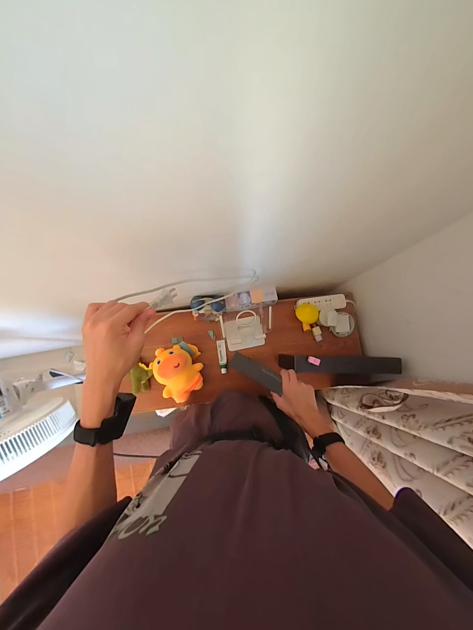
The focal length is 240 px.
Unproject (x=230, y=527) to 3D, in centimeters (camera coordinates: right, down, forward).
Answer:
(-0.7, 25.2, 28.7)

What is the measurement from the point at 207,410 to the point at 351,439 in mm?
705

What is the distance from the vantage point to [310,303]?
0.888 meters

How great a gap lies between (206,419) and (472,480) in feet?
1.673

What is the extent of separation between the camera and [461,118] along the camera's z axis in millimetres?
472

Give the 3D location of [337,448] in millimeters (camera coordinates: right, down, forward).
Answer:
(216, 287, 519)

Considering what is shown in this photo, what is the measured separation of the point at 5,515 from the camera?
1016 millimetres

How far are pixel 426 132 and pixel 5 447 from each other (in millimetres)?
1154

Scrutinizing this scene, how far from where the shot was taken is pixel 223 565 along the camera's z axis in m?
0.266

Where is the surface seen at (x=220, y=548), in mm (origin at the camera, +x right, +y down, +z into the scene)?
(-18, 261, 270)

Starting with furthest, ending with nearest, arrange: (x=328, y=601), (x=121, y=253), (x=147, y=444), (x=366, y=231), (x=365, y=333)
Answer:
(x=121, y=253) > (x=147, y=444) > (x=365, y=333) > (x=366, y=231) > (x=328, y=601)

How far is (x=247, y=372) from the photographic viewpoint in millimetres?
755

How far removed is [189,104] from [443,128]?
30.55 inches

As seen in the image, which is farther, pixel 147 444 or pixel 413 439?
pixel 147 444

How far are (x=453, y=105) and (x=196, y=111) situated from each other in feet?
2.578

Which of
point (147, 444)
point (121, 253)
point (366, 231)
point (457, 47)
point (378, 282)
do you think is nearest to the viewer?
point (457, 47)

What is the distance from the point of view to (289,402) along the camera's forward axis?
0.620 meters

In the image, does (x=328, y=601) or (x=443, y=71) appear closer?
(x=328, y=601)

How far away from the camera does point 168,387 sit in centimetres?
77.0

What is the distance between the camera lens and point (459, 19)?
43.0cm

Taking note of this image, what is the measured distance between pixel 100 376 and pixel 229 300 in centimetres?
53.1

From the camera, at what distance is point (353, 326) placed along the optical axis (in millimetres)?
894
